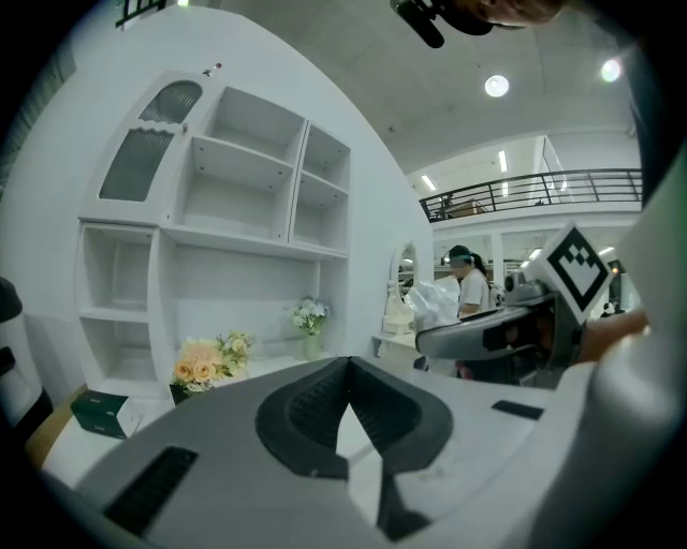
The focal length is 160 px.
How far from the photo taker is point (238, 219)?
0.643 m

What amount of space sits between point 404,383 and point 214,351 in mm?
390

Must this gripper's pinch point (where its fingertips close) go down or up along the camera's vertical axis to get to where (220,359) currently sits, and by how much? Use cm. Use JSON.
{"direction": "down", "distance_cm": 12.2}

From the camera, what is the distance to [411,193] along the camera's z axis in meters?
1.832

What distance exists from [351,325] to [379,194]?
3.690ft

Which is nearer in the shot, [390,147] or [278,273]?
[278,273]

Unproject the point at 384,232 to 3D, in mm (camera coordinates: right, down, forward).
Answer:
(354, -383, 1363)

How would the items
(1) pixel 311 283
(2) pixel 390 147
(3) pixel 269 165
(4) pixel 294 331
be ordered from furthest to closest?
1. (2) pixel 390 147
2. (1) pixel 311 283
3. (4) pixel 294 331
4. (3) pixel 269 165

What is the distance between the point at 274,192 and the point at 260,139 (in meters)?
0.338

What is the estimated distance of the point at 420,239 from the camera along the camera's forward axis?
192.6cm

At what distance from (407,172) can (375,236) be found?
4.685m

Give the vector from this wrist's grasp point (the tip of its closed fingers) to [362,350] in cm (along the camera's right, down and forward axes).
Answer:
(13.1, 52.5, 107.2)

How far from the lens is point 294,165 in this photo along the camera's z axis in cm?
57.2

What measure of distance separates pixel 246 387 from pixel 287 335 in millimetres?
833

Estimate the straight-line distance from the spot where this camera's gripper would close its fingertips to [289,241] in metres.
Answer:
0.534

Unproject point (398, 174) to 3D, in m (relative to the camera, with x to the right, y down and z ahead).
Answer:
(0.626, -1.172, 1.627)

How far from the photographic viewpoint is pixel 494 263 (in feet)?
8.788

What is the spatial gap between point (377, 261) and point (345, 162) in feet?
2.481

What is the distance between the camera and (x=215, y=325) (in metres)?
0.581

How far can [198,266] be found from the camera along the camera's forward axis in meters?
0.543

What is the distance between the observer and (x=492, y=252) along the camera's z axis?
9.163ft

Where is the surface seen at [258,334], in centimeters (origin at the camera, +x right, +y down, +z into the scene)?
(-41.8, 28.3, 70.5)

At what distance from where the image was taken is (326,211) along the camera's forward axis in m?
0.892

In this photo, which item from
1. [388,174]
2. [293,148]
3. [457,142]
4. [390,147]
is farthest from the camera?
[390,147]

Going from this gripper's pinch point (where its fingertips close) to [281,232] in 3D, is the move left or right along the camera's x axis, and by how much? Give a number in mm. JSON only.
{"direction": "left", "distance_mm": 248}

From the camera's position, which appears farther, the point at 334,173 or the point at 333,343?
the point at 334,173

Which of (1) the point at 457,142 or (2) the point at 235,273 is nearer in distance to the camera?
(2) the point at 235,273
